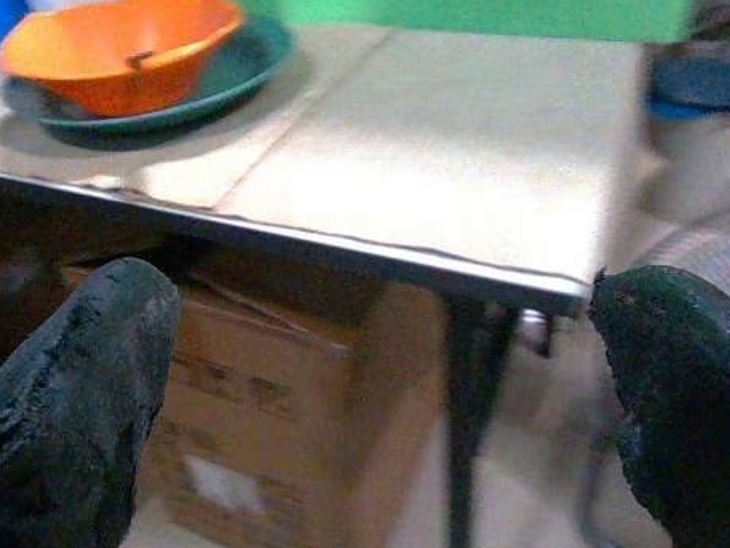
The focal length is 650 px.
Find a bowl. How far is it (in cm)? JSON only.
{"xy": [139, 39], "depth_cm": 57.2}
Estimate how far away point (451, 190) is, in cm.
38.6
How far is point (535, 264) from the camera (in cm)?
32.3
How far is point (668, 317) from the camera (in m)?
0.081
